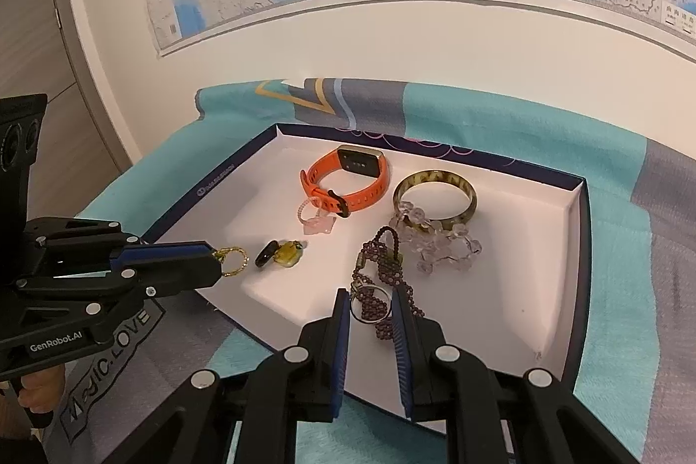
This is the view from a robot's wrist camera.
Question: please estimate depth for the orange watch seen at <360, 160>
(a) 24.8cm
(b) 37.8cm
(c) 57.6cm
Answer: a

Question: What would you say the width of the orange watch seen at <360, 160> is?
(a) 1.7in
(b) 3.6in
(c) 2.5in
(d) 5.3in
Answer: c

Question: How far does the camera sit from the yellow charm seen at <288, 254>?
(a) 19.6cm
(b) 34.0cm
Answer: a

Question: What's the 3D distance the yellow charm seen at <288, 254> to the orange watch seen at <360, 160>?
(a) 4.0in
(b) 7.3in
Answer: a

